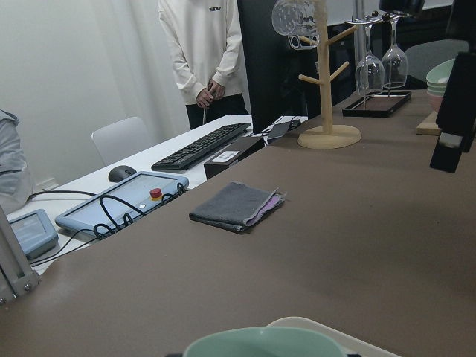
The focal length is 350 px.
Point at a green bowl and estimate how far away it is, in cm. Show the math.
Position in the image: (268, 341)
Edges: (195, 341), (334, 341)
Size in pixels = 334 − 195 = 139 px
Actual size ≈ 8.3 cm
Distance from the camera = focal length × actual size / size in pixels = 350 × 8.3 / 139 = 20.9 cm
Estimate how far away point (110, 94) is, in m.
2.455
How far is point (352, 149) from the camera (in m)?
0.753
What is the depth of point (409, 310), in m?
0.342
